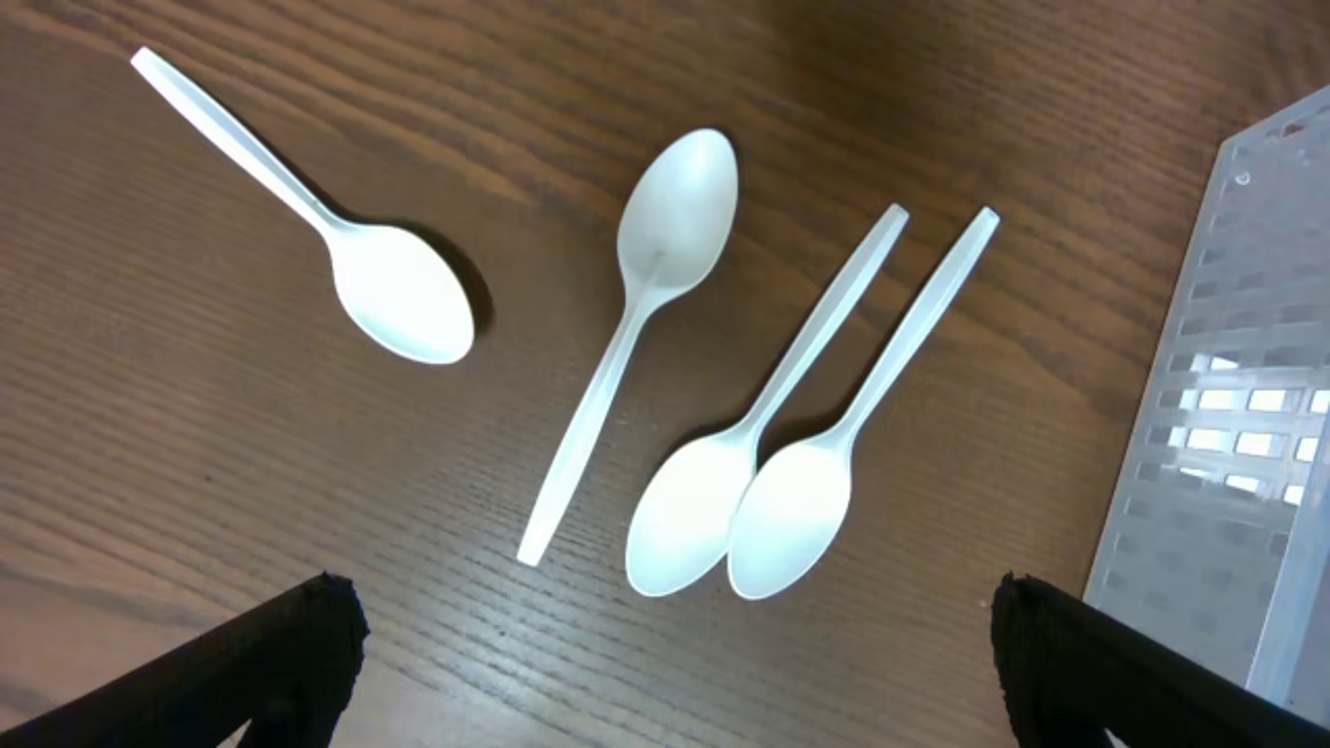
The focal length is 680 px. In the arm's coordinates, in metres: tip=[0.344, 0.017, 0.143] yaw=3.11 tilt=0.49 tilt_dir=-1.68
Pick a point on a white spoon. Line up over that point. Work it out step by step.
White spoon: pixel (796, 499)
Where the gripper would land: (649, 485)
Gap right in the picture ≈ 0.052 m
Gap up in the picture ≈ -0.004 m
Picture right, in the arm's axes = (cos(yaw), sin(yaw)) = (cos(3.11), sin(3.11)) = (-1.000, 0.032)
Picture up, in the arm's axes = (-sin(yaw), cos(yaw)) = (-0.032, -1.000)
Move = gap right × picture right + gap up × picture up = 0.052 × (-1.000, 0.032) + (-0.004) × (-0.032, -1.000) = (-0.052, 0.006) m
Goal = tip + move = (0.344, 0.017) + (-0.052, 0.006) = (0.292, 0.023) m
Distance to move = √((-0.052)² + 0.006²) = 0.052 m
Lined up before the move (within 0.02 m)? 0.052 ≥ 0.02, so no
